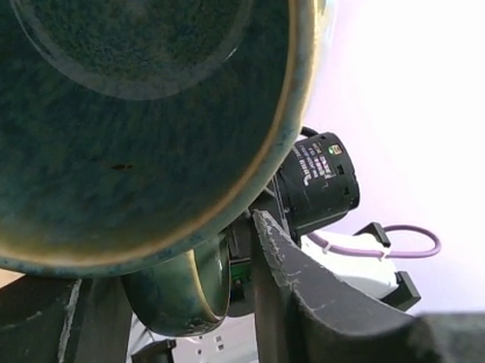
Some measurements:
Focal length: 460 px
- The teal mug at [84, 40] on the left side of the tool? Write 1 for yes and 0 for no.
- 1
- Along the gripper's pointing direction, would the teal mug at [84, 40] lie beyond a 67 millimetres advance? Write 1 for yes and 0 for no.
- 0
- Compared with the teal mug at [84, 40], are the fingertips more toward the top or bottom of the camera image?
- bottom
